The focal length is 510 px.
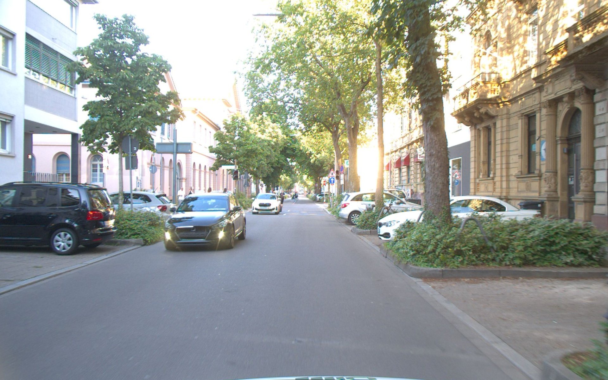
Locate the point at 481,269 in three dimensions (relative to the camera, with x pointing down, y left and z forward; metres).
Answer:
(1.38, -3.02, 8.96)

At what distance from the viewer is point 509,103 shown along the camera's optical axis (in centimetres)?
2131

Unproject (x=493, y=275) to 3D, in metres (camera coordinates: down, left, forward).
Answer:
(1.47, -3.19, 8.85)

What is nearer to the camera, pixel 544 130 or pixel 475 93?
pixel 544 130

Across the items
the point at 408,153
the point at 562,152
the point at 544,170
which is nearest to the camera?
the point at 562,152

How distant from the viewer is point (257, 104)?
120ft

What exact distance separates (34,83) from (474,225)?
62.9ft

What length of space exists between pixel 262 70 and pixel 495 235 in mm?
12878

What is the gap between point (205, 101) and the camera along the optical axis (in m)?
67.5

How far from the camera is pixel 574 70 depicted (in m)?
14.1

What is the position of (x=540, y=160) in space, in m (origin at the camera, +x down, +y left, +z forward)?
(-0.91, -8.41, 18.61)

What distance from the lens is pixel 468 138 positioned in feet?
88.1

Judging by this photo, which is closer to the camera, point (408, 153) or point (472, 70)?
point (472, 70)

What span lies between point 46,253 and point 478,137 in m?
19.8

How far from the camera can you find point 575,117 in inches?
664

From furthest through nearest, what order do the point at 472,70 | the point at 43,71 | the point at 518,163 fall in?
the point at 472,70 > the point at 43,71 > the point at 518,163

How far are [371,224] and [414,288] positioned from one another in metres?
11.1

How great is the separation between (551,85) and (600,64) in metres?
3.10

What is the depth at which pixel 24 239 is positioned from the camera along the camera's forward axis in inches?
478

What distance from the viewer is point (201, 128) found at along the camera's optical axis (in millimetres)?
57820

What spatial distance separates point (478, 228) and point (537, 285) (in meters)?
2.50

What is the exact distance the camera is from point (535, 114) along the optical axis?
1921 cm

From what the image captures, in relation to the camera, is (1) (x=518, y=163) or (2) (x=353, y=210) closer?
(1) (x=518, y=163)
